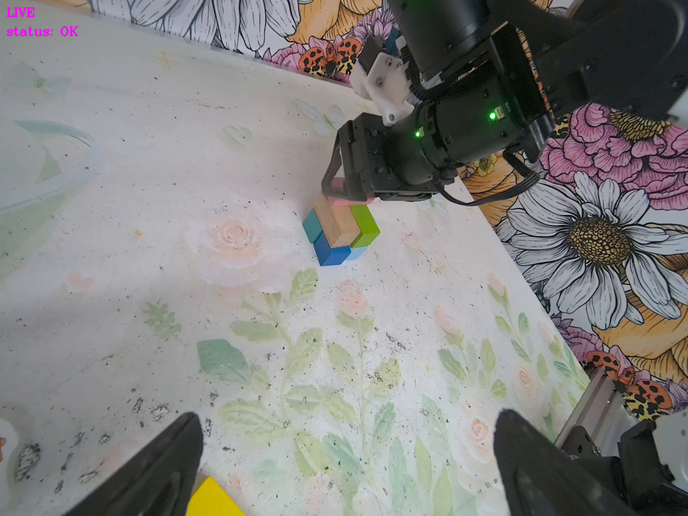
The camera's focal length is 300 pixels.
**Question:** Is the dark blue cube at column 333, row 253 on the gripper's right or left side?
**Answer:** left

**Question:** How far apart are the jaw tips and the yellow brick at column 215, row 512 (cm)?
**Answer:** 18.3 cm

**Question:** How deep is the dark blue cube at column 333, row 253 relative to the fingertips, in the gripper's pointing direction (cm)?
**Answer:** 26.0 cm

